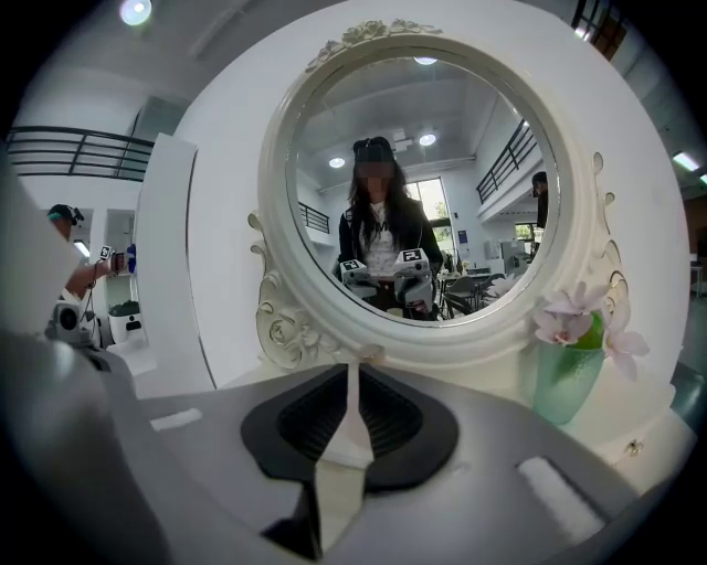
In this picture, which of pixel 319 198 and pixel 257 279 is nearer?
pixel 257 279

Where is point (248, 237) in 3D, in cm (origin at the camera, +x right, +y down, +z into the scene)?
(-26.4, -11.1, 36.8)

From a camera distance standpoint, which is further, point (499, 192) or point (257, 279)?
point (499, 192)

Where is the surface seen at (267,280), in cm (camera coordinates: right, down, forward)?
(-15.4, -0.3, 27.8)

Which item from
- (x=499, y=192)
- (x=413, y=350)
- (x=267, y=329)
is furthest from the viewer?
(x=499, y=192)

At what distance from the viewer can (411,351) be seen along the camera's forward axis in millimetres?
193

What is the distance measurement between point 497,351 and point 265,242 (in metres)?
0.380

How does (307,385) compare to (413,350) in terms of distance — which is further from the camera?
(413,350)

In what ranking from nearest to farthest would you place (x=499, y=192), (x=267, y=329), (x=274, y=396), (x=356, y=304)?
(x=274, y=396), (x=356, y=304), (x=267, y=329), (x=499, y=192)

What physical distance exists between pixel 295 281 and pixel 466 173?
701.0 cm

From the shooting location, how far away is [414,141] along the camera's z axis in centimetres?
397.9

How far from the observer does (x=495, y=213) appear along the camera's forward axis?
399.3 centimetres

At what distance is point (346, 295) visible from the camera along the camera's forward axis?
0.246 meters

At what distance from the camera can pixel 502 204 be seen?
359.5 centimetres

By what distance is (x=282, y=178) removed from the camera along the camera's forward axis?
10.24 inches

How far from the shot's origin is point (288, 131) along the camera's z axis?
0.249 meters

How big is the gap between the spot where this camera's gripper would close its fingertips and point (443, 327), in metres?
0.162

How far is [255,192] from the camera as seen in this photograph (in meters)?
0.340

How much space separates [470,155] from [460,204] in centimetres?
187.0

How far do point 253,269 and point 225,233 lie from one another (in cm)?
18.7

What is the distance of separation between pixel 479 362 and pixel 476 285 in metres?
3.560

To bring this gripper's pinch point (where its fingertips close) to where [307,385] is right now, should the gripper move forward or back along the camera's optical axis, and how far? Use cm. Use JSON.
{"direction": "back", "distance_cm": 2.8}

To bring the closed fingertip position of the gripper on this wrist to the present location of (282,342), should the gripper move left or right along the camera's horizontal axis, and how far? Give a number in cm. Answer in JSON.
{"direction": "left", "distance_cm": 11.7}

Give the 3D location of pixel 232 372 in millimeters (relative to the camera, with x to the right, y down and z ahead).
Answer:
(-464, 346, 509)

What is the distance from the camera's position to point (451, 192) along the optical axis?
16.115 ft

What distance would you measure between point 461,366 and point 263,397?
0.213m

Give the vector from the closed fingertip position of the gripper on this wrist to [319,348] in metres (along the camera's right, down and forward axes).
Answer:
(-0.048, 0.054, 0.151)
